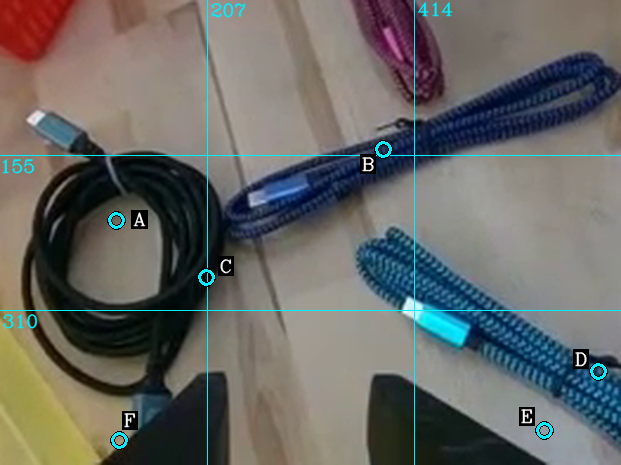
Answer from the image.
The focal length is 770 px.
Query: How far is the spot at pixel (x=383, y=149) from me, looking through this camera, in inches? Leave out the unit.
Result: 11.7
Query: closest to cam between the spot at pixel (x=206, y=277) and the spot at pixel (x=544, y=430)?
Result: spot at pixel (x=544, y=430)
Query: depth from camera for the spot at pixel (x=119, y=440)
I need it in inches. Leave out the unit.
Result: 11.5
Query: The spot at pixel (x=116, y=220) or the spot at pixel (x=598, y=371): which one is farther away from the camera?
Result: spot at pixel (x=116, y=220)
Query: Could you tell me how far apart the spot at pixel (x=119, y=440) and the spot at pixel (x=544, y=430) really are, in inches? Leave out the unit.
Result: 6.2
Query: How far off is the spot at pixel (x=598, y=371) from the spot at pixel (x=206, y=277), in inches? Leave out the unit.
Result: 5.6
